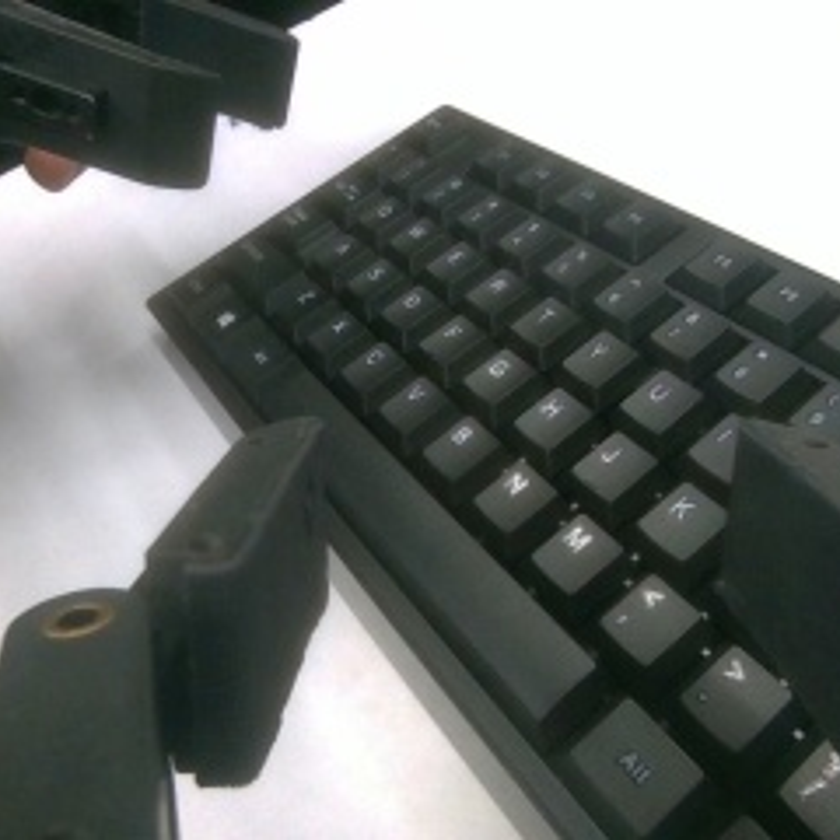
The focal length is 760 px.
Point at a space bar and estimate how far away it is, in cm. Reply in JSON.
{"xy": [533, 666], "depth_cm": 13.6}
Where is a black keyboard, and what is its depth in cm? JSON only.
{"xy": [533, 337], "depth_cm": 18.6}
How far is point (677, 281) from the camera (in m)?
0.19
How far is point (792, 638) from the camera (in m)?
0.08
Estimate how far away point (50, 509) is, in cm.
21.6
